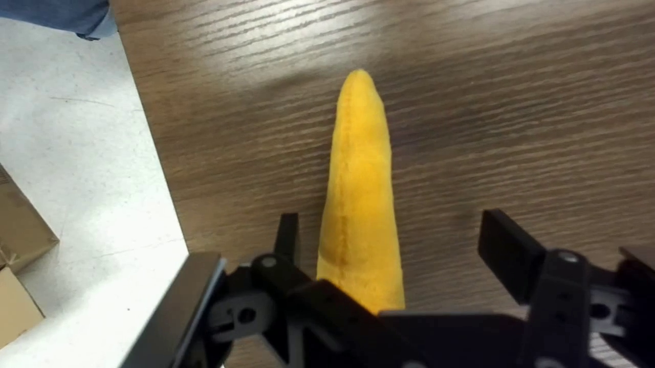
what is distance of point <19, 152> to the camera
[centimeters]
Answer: 96.1 centimeters
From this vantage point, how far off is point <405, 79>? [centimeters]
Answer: 17.0 centimeters
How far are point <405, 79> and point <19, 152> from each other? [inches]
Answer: 45.0 inches
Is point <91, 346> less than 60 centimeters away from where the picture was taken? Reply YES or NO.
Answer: NO
